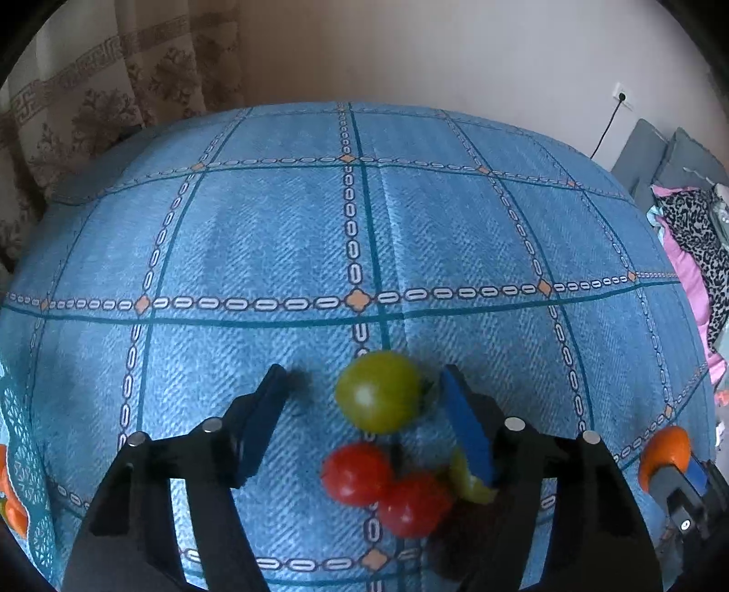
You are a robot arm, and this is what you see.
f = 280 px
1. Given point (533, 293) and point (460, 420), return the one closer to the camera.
point (460, 420)
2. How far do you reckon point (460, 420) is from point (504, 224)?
about 15.5 cm
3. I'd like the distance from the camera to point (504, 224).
about 18.5 cm
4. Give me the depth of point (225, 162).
about 19.3 cm
